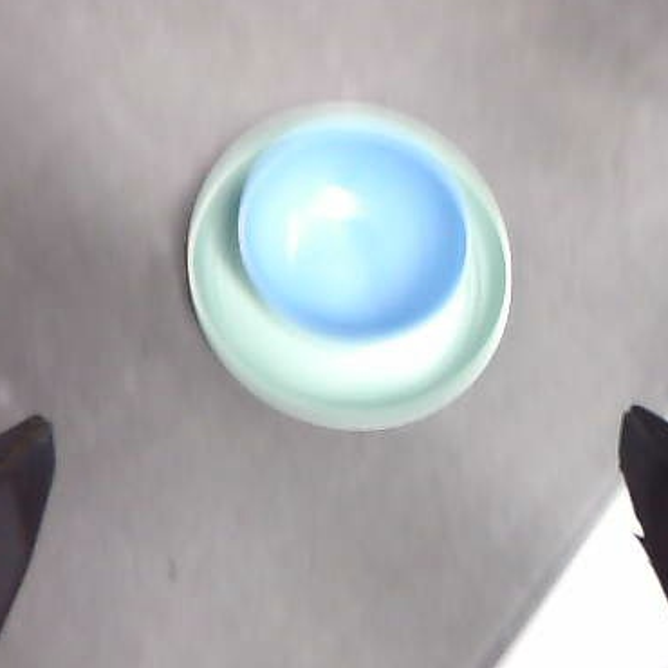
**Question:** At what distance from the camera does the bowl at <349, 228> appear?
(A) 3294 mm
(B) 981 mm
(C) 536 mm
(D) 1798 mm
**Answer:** (C) 536 mm

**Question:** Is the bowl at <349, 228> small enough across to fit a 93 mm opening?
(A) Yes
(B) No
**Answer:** (B) No

